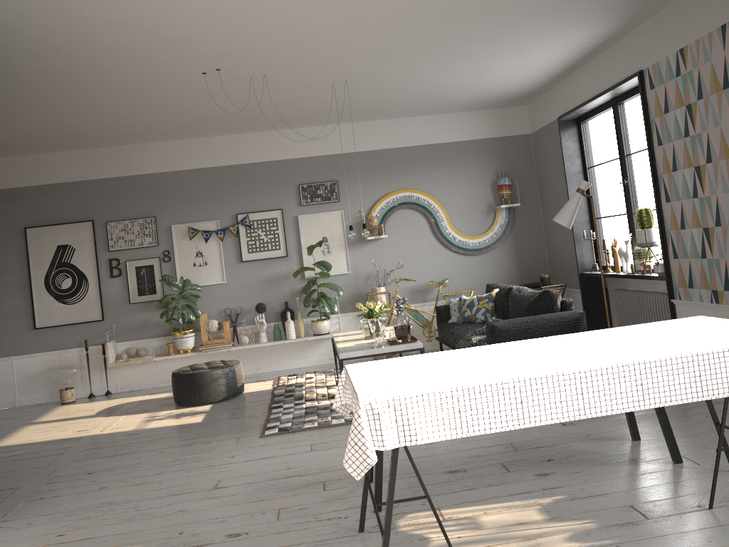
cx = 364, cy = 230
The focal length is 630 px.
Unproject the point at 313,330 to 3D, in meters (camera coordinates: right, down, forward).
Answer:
(-0.62, 1.21, 7.68)

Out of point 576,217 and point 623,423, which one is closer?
point 623,423

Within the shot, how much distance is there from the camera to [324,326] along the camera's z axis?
25.1 feet

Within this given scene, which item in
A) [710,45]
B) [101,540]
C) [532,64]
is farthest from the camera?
[532,64]

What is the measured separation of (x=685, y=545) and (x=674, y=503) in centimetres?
42

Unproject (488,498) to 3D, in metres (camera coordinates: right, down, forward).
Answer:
(0.63, 1.36, 3.21)

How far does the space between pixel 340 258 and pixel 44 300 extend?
362 cm

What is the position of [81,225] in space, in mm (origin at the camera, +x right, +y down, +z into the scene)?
(-3461, -61, 7703)

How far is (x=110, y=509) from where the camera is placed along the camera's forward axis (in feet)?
12.1

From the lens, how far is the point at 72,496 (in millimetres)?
4006

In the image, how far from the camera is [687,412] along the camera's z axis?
13.8ft

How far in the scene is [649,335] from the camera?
113 inches

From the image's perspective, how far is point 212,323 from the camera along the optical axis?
24.8ft

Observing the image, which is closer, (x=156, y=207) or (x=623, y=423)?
(x=623, y=423)

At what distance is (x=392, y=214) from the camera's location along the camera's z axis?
26.5ft

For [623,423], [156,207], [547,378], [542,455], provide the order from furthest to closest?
[156,207], [623,423], [542,455], [547,378]

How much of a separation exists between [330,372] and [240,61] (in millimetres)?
3658

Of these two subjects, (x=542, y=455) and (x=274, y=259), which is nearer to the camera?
(x=542, y=455)

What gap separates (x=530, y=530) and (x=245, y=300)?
5548 mm

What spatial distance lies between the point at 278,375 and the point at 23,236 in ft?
11.6

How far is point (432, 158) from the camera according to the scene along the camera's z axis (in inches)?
322

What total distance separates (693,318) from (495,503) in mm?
1373

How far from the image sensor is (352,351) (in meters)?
5.29
